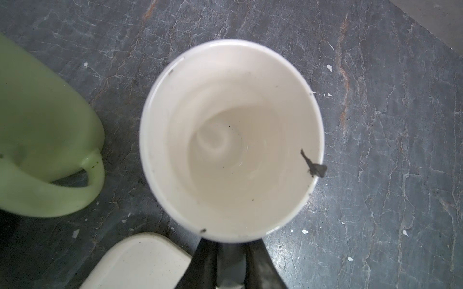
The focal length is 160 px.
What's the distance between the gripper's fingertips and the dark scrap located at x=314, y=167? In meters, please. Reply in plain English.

Right now, the dark scrap located at x=314, y=167 is 0.058 m from the gripper tips.

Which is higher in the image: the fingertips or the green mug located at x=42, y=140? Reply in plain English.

In the image, the green mug located at x=42, y=140 appears higher than the fingertips.

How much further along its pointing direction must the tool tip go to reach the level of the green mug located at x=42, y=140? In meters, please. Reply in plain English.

Along the gripper's pointing direction, the green mug located at x=42, y=140 lies ahead of the fingertips by 0.015 m.

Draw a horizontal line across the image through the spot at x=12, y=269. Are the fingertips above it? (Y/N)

Y.

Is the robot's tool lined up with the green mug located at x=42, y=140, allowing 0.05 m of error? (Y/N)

N

